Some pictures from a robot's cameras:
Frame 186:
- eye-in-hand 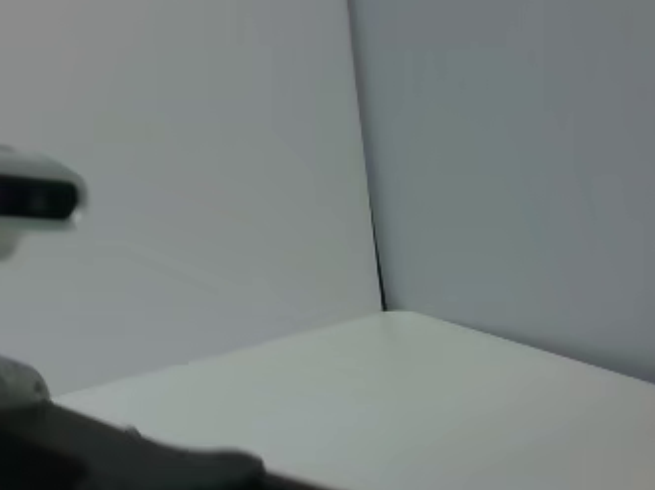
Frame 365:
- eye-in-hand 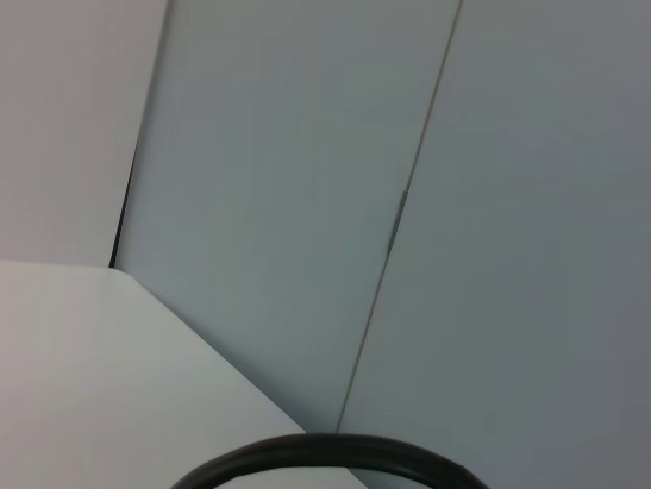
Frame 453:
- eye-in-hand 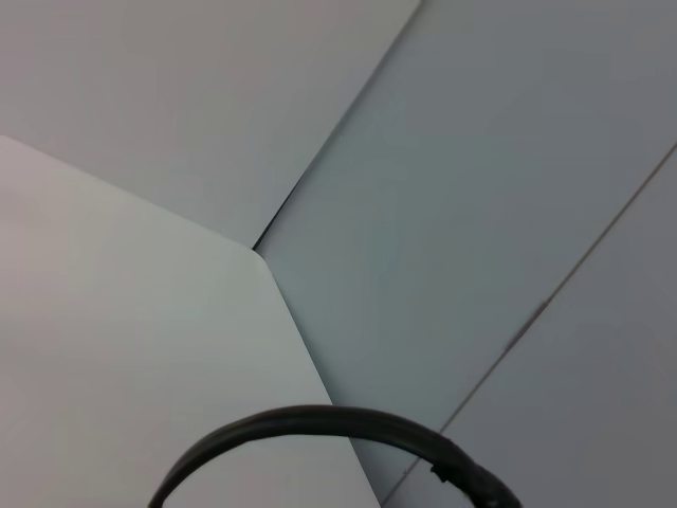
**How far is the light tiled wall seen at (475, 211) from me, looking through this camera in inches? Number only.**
21.5

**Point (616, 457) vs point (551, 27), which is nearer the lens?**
point (616, 457)

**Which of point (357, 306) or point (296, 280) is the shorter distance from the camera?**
point (357, 306)

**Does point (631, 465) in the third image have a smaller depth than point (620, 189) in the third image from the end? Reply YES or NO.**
YES

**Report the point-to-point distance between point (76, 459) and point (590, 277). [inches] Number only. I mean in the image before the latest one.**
12.5

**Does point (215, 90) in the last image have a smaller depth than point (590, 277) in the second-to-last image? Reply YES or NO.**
NO

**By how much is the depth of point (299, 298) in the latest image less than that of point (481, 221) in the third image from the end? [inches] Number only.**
6.4

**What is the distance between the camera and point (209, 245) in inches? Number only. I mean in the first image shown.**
36.0

